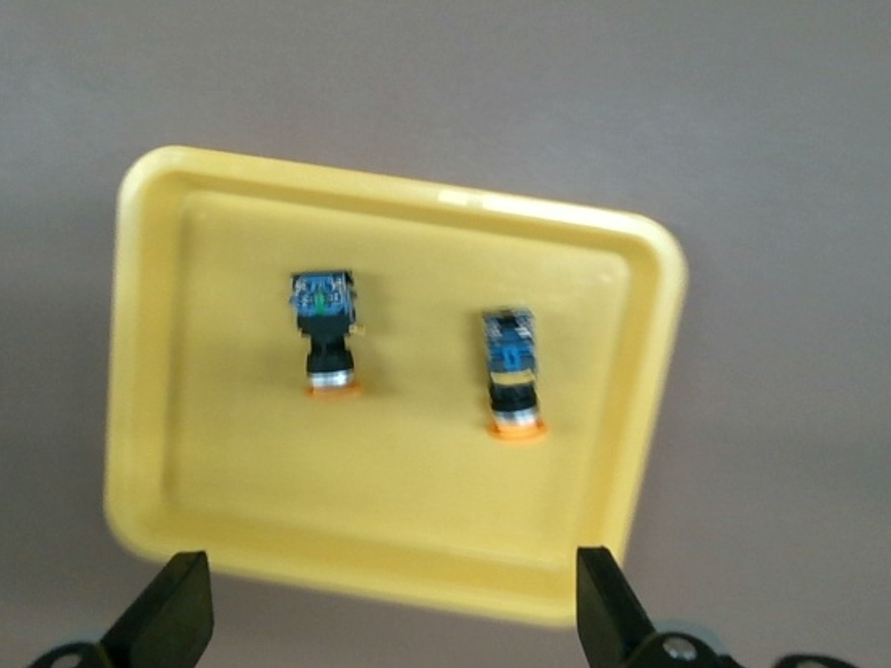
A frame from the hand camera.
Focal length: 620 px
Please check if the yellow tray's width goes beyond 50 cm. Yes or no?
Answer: no
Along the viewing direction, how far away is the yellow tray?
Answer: 41.9 cm
